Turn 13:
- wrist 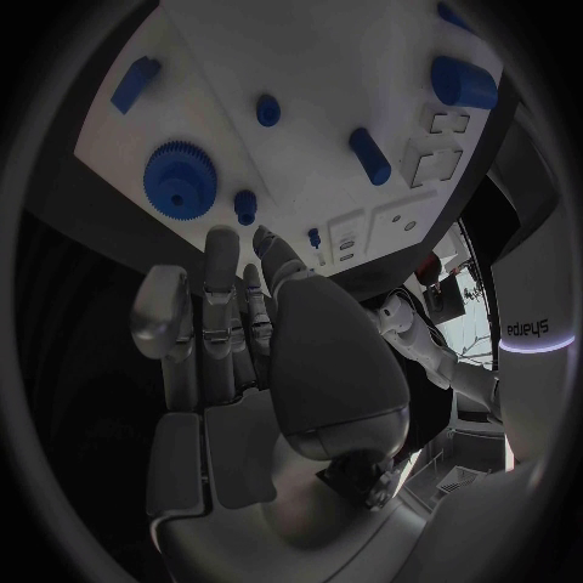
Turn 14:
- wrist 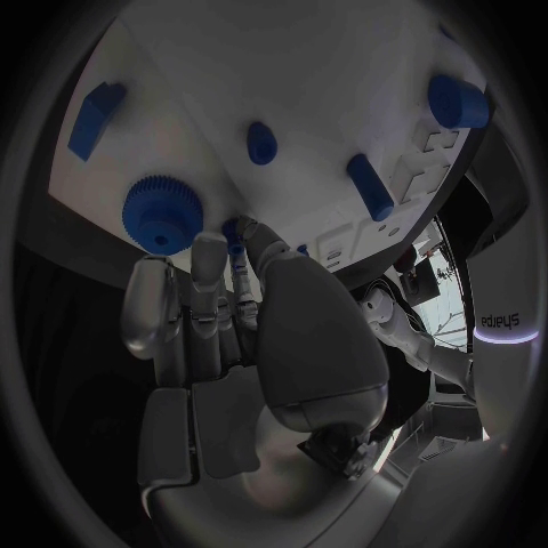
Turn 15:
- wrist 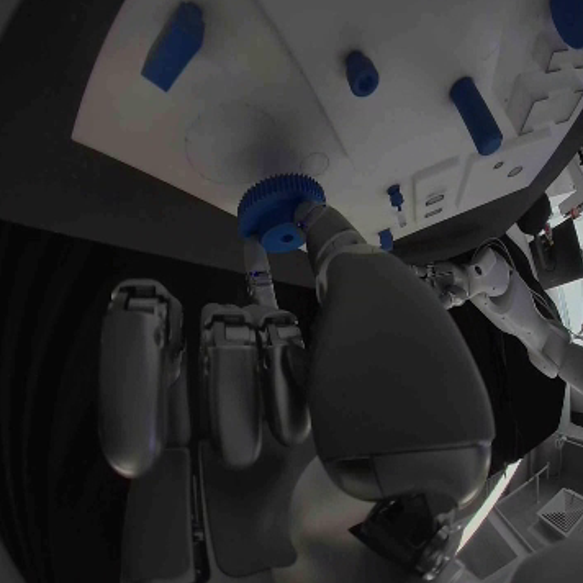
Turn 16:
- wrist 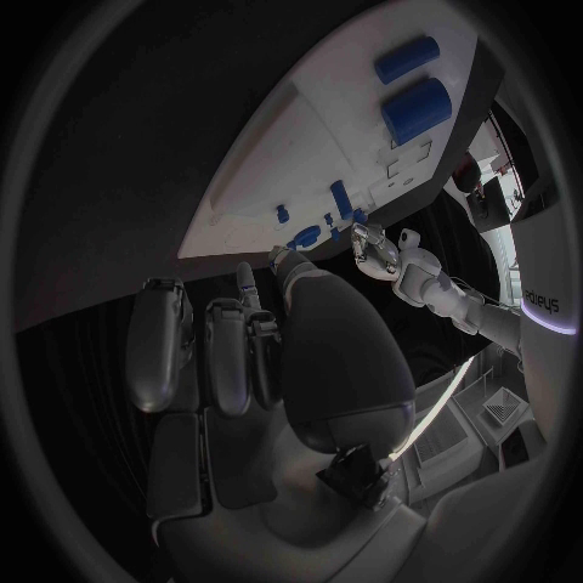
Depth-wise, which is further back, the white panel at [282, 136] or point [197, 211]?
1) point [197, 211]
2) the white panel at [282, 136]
1
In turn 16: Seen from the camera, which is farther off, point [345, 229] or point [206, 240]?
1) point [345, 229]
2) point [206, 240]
1
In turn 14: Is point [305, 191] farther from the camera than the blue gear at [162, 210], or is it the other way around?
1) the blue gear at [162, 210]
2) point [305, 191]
2
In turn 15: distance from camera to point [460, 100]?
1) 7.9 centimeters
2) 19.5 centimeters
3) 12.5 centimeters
1
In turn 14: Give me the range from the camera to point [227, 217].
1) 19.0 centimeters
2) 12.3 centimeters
2
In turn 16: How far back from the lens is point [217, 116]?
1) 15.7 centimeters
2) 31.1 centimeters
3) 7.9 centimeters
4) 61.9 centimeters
3
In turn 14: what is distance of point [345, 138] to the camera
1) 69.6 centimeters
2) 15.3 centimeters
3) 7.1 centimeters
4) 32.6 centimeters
3
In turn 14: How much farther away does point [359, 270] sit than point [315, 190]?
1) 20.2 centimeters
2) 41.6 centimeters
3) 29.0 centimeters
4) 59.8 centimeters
3
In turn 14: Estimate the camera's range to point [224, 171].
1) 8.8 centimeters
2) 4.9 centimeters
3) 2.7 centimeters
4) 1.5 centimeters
1
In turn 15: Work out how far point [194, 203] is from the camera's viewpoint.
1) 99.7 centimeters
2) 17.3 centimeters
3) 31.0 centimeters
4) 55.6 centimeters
2
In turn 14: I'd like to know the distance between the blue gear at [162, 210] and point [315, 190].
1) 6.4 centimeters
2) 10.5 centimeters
2
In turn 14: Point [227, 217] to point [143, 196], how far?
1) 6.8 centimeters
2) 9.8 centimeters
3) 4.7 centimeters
1
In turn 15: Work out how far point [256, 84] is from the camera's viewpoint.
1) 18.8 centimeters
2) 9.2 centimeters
2
